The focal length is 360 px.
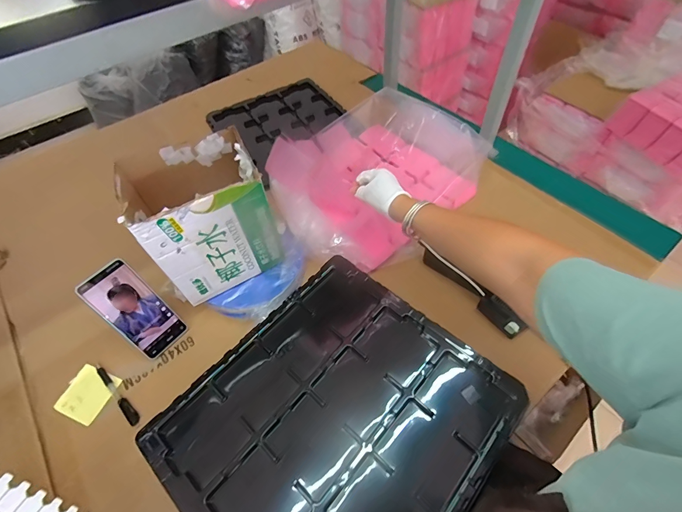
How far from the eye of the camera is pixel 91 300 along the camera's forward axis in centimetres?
53.6

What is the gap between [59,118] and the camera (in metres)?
2.154

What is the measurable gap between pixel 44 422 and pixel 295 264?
449 millimetres

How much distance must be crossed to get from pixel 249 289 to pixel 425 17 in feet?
4.816

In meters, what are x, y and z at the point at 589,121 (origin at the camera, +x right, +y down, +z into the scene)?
(0.959, -0.517, 1.373)

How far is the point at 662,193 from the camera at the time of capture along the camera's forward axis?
1340mm

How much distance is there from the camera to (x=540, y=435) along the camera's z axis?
2.690ft

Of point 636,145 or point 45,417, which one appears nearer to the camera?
point 45,417

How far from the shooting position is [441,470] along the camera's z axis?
40.7cm

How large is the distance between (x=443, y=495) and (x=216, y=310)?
43.8cm

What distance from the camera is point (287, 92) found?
105.2 cm

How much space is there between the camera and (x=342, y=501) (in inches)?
15.36

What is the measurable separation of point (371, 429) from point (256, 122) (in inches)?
32.30

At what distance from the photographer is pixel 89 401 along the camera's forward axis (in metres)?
0.557

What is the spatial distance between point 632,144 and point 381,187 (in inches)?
49.39

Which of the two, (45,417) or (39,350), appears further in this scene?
(39,350)

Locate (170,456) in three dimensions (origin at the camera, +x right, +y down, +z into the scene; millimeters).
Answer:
(-205, 241, 428)

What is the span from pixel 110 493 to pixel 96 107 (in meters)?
2.257

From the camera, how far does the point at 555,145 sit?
5.051 ft

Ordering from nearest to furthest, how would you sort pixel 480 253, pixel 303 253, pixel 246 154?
pixel 480 253 → pixel 246 154 → pixel 303 253

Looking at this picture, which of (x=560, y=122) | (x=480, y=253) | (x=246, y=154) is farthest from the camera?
(x=560, y=122)

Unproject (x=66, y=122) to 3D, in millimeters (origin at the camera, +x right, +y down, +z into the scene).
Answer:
(-1698, -825, 2198)

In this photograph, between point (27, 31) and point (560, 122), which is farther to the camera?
point (560, 122)
